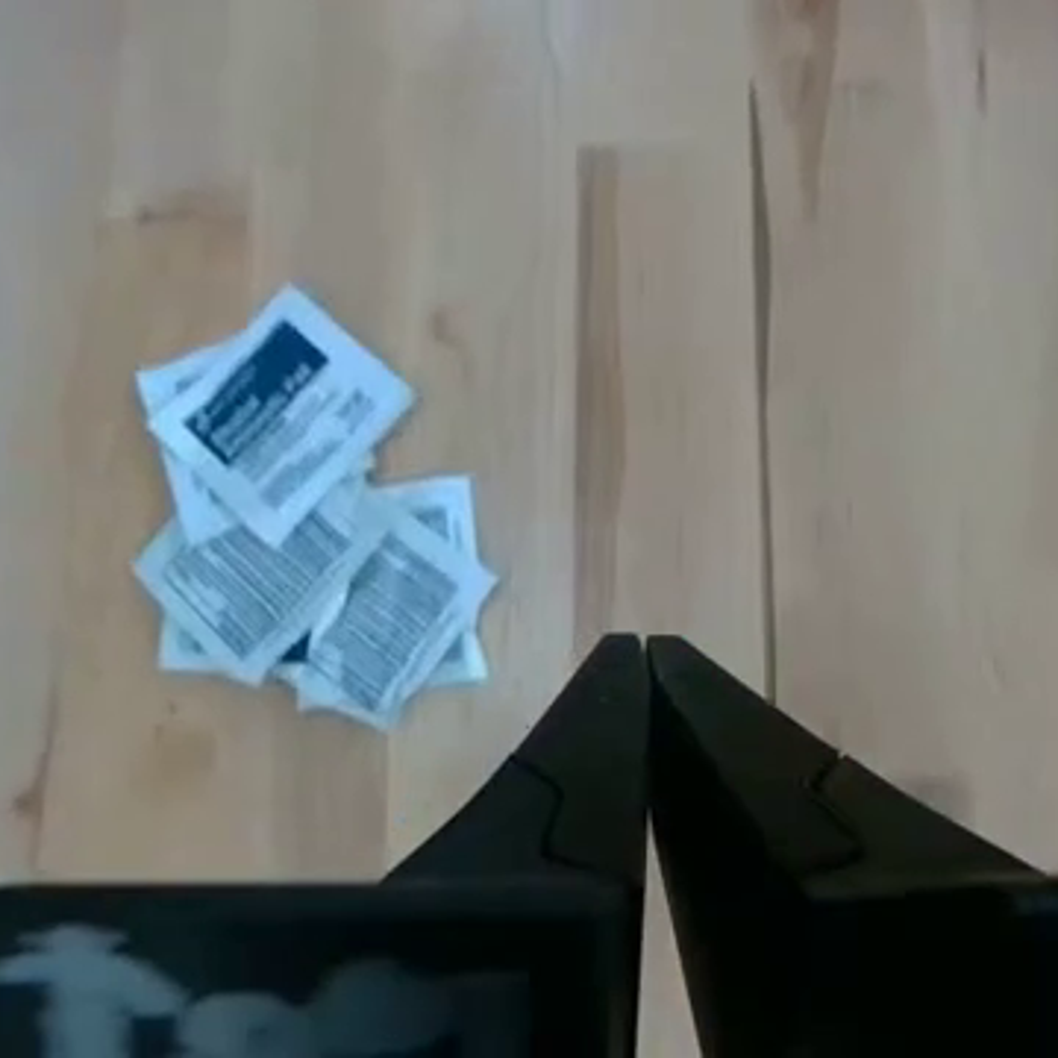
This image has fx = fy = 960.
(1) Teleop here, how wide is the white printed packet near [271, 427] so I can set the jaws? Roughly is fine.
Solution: roughly 5 centimetres
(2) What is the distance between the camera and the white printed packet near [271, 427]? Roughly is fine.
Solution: roughly 24 centimetres
